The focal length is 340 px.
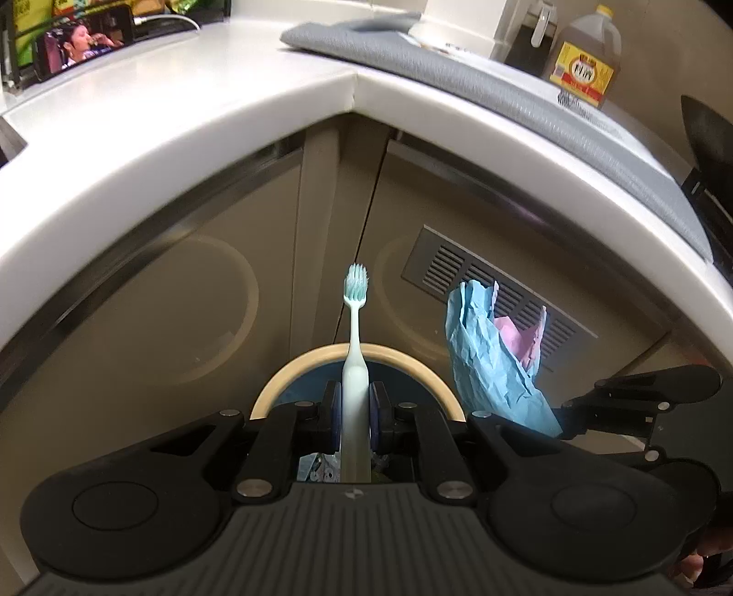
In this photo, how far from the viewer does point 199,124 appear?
0.152 metres

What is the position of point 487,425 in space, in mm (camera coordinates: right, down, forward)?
(37, 34, 88)

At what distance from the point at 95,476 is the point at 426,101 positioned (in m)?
0.300

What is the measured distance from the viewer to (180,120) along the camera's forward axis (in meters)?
0.152

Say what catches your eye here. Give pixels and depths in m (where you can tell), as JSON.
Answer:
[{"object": "bench", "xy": [183, 138], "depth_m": 0.146}, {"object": "toothbrush", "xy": [355, 349]}]

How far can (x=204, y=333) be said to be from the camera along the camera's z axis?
0.285 meters

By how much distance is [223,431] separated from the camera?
3.24 inches

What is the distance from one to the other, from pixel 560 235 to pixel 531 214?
3.4cm

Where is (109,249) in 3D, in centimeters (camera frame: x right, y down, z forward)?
(-13.7, -3.2, 15.1)

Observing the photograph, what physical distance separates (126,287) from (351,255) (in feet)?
0.969

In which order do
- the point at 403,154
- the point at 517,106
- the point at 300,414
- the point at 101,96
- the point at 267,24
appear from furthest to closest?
1. the point at 267,24
2. the point at 403,154
3. the point at 517,106
4. the point at 101,96
5. the point at 300,414

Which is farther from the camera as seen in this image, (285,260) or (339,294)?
(339,294)

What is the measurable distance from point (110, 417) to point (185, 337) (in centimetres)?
9.6

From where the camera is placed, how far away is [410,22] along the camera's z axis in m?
0.405

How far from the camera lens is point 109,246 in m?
0.150

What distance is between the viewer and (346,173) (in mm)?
351

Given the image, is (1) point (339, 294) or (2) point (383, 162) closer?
(2) point (383, 162)

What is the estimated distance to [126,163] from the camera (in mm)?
124
